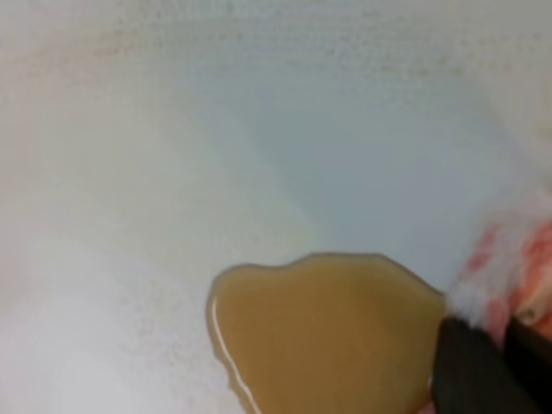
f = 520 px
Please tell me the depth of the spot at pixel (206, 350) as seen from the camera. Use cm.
15.8 centimeters.
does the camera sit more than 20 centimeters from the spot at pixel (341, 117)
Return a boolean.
False
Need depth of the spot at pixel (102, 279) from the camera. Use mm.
Depth: 166 millimeters.
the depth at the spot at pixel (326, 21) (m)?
Depth: 0.140 meters.
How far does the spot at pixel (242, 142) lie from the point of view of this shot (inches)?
About 5.9 inches.
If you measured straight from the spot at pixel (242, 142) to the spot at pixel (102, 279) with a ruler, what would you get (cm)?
~6.3 centimeters
